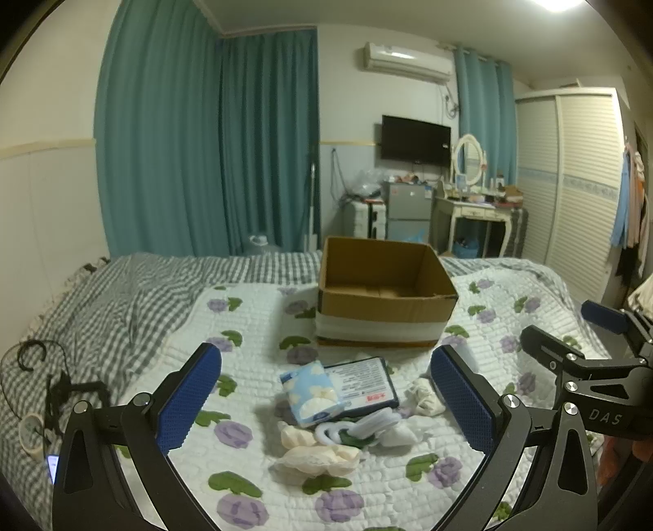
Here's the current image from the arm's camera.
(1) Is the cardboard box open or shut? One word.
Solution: Open
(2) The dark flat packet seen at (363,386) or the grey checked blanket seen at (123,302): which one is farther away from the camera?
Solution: grey checked blanket
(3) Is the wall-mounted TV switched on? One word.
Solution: No
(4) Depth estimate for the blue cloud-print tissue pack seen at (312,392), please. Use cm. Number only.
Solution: 24.8
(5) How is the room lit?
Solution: The room is evenly lit, with a bright ceiling light at the top.
